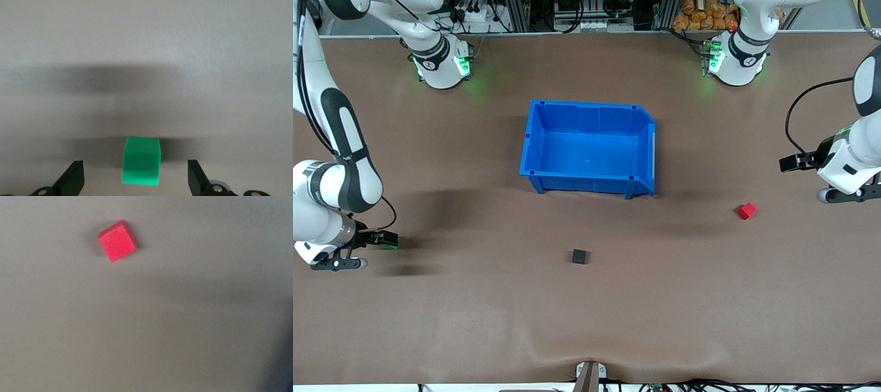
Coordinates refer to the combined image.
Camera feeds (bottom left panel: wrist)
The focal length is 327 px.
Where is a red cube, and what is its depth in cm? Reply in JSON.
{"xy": [117, 241], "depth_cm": 39.3}
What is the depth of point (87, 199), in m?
0.402
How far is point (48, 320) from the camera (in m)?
0.474
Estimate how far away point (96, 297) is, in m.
0.452
